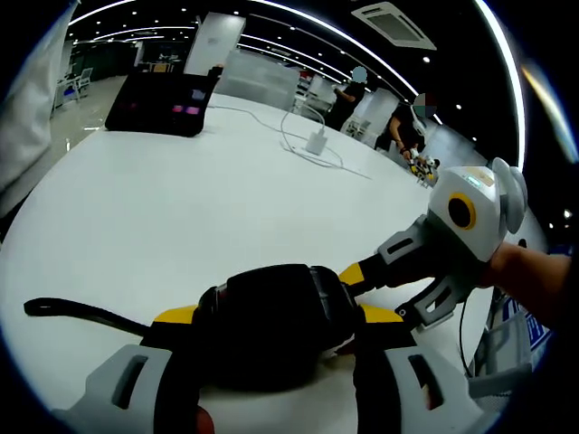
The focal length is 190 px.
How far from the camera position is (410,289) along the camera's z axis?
23.0cm

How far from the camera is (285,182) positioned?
316 millimetres

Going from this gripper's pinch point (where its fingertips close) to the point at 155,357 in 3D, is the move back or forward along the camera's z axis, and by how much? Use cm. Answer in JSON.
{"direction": "back", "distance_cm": 6.9}

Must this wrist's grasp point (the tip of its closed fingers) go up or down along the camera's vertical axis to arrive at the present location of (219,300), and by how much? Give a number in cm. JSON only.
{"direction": "up", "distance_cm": 2.4}

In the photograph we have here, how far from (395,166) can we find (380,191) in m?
0.75

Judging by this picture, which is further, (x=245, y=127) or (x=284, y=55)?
(x=284, y=55)

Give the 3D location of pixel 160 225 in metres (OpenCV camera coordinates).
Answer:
(-0.124, 0.006, 0.165)

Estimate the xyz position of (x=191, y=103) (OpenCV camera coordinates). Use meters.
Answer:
(-0.187, -0.234, 0.302)

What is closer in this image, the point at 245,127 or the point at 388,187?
the point at 245,127

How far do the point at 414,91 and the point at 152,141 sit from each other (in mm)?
5477

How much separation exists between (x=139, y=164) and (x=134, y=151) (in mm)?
51

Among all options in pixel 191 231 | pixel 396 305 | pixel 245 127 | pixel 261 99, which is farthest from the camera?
pixel 261 99

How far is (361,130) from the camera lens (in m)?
4.42

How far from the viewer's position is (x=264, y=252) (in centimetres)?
19.3

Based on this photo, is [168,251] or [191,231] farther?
[191,231]

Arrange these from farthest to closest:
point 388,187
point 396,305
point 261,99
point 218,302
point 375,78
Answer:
point 375,78 > point 261,99 > point 388,187 > point 396,305 > point 218,302

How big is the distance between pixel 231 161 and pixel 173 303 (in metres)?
0.25

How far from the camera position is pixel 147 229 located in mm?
155

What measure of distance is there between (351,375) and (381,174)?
0.70 metres

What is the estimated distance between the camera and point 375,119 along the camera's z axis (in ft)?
16.08

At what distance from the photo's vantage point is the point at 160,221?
0.17 metres

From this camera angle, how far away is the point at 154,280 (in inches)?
4.89

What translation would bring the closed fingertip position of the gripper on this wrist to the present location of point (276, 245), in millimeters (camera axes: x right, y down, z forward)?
(-12, -30, 90)

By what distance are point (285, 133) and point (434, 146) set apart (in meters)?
6.23

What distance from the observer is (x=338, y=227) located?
0.28 m

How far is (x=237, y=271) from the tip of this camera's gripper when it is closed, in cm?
6.8

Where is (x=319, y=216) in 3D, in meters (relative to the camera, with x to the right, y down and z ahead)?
(0.053, -0.004, 0.277)
